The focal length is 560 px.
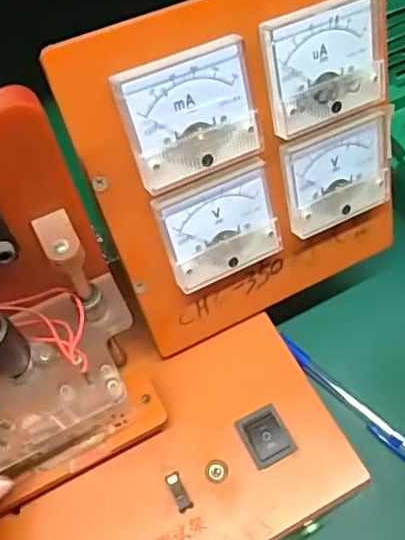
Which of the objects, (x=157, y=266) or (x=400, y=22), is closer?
(x=157, y=266)

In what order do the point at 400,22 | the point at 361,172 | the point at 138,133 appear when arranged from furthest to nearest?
the point at 400,22
the point at 361,172
the point at 138,133

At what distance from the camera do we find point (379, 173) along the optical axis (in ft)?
1.102

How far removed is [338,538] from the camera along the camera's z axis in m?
0.345

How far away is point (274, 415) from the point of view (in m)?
0.329

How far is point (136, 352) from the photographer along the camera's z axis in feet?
1.190

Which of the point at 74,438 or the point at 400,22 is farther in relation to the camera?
the point at 400,22

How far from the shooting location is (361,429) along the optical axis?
0.376m

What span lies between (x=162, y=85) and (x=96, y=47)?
1.29 inches

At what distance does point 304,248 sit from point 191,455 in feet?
0.471

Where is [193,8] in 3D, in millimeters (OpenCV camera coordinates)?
(-4, -120, 262)

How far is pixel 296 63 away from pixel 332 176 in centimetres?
7.2

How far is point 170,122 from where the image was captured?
27.4cm

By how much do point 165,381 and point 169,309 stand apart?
46 mm

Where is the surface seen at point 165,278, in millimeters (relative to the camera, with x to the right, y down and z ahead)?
(-21, 5, 323)

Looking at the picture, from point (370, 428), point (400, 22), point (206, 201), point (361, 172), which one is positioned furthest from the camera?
point (400, 22)

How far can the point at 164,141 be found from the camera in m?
0.278

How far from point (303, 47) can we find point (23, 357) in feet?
0.673

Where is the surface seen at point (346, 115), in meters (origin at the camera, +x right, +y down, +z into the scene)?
(0.079, -0.084, 0.305)

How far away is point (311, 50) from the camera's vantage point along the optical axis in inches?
11.24

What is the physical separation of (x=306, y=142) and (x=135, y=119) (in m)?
0.095

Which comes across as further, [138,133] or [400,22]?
[400,22]

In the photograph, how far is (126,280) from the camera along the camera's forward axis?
31.6 cm
